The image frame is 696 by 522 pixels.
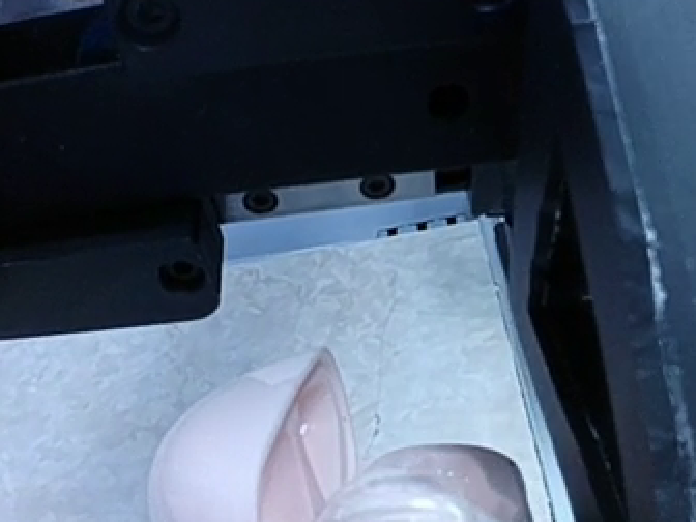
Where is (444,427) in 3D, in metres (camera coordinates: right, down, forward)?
(0.060, 0.106, 0.455)

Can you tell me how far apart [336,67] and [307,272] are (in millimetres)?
572

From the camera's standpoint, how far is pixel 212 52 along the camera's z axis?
0.271ft

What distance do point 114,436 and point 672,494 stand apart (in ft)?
1.729

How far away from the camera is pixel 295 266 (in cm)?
67.5

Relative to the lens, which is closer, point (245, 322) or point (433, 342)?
point (433, 342)

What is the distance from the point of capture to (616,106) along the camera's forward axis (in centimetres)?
5.8

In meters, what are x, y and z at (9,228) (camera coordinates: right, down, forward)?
(-0.053, -0.004, 0.106)

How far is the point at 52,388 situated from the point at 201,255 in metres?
0.548

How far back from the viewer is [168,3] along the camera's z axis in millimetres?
77

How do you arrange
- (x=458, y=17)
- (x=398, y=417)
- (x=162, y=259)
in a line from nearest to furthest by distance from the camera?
(x=458, y=17), (x=162, y=259), (x=398, y=417)

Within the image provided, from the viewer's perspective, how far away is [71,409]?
56.0 centimetres

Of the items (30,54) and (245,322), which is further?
(245,322)

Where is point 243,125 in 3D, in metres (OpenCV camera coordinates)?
(-0.014, -0.018, 0.096)

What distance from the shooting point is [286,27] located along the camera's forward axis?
81mm

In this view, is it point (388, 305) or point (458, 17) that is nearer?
point (458, 17)

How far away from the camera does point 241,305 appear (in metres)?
0.640

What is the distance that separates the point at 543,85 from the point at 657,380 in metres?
0.039

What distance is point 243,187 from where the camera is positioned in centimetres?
10.4

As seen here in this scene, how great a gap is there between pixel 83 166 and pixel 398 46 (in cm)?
4.8

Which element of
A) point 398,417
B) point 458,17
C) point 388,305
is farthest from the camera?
point 388,305

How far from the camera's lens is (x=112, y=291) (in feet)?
0.362

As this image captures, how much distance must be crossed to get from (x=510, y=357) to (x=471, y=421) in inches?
2.57
